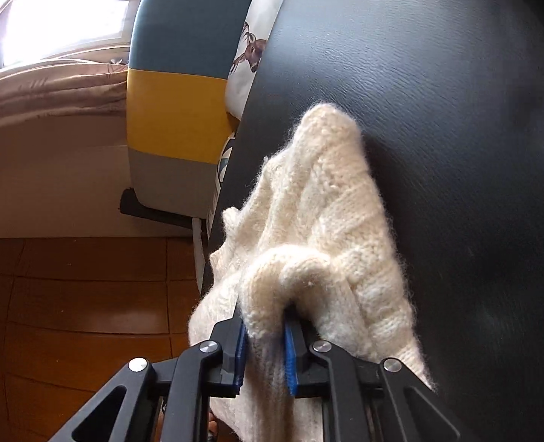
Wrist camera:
how far apart the surface at column 269, row 132 and the surface at column 102, row 157
=> approx. 1.273 m
Does the camera see the surface at column 102, row 157 from a shorter distance than the surface at column 405, row 62?
=> no
Tell which is farther away: the surface at column 113, row 193 or the surface at column 328, row 380.
=> the surface at column 113, row 193
distance camera the surface at column 303, row 371
=> approx. 0.069 m
The surface at column 354, row 123 is how far from the camera?
=> approx. 0.111 m
How far is the surface at column 269, row 132 from where the picture was taken?
=> approx. 0.221 m
